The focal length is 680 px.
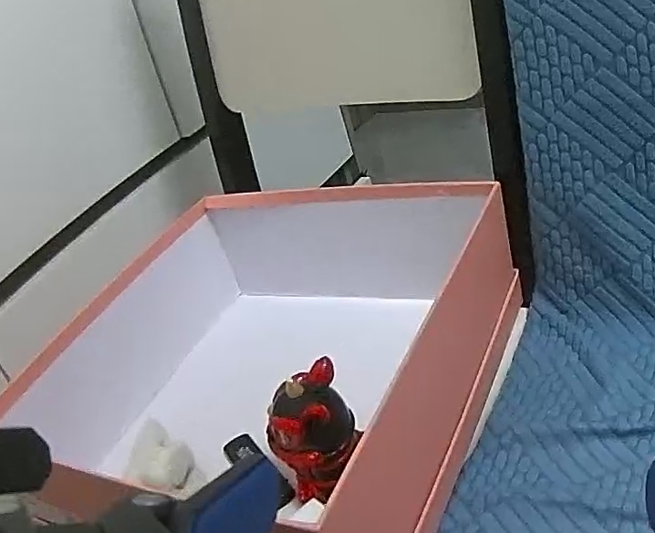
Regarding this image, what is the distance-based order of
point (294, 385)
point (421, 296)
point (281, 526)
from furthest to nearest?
1. point (421, 296)
2. point (294, 385)
3. point (281, 526)

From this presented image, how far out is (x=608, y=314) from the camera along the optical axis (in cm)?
52.1

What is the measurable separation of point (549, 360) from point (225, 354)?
305 mm

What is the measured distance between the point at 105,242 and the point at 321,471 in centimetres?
46.2

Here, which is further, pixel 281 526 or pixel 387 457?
pixel 387 457

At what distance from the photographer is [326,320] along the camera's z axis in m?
0.65

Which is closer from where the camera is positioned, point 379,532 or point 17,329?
point 379,532

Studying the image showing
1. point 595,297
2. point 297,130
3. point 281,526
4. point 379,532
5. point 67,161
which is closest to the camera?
point 281,526

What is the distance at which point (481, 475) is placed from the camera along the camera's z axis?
1.418 feet

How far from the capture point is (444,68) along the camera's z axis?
530 millimetres

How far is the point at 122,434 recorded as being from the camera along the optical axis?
1.902 ft

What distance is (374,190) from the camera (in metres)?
0.58

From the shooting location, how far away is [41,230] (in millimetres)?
697

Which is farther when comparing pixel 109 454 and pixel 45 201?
pixel 45 201

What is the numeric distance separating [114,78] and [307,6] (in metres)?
0.29

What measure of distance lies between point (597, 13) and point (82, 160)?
56.0 centimetres

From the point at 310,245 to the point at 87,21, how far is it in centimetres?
37.7

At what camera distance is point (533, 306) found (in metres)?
0.56

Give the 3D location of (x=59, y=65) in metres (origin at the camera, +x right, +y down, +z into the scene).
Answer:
(-0.304, -0.221, 0.691)

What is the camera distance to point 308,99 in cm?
63.2

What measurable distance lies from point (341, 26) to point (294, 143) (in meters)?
0.48

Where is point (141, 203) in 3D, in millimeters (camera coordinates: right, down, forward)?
(-229, -78, 811)

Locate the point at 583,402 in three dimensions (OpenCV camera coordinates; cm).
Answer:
(18.4, 9.9, 45.9)
